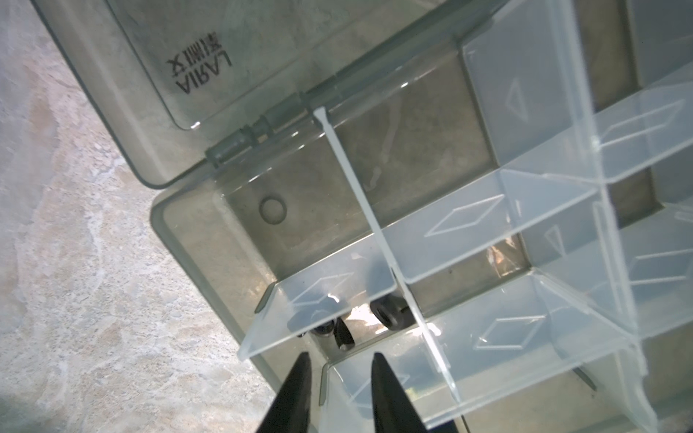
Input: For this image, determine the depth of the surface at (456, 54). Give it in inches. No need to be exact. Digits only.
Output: 5
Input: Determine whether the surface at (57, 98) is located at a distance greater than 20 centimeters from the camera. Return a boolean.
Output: false
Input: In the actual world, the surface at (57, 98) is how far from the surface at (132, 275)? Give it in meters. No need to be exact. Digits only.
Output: 0.10
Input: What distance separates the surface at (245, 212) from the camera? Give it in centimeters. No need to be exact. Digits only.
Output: 14
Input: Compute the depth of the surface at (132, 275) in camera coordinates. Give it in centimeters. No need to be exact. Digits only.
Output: 15
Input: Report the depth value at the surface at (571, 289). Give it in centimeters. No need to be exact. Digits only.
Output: 12
